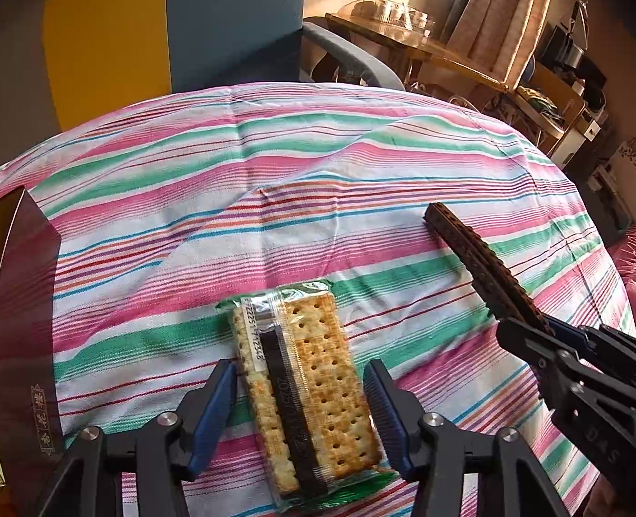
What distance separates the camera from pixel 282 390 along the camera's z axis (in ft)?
0.333

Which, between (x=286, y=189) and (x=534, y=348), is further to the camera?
(x=286, y=189)

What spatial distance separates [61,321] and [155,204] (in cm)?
10.0

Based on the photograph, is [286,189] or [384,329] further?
[286,189]

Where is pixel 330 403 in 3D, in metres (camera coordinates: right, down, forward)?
(0.006, 0.058, 0.101)

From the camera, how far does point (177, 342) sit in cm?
11.9

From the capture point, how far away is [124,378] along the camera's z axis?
0.335 ft

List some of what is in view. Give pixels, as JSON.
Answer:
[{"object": "container", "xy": [20, 318]}]

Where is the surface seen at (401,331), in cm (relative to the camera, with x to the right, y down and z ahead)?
(4.7, 4.0, 14.5)

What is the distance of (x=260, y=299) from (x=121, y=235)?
110mm

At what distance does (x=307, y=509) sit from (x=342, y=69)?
1229 millimetres

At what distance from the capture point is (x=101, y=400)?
0.092m

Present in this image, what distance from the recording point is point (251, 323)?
116 millimetres

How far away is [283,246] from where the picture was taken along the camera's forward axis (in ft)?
0.532

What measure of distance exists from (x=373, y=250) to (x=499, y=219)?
15.5 centimetres

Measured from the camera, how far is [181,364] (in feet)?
0.374

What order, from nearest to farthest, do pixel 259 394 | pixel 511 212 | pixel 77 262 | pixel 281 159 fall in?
pixel 259 394, pixel 77 262, pixel 281 159, pixel 511 212

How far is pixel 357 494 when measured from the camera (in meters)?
0.085
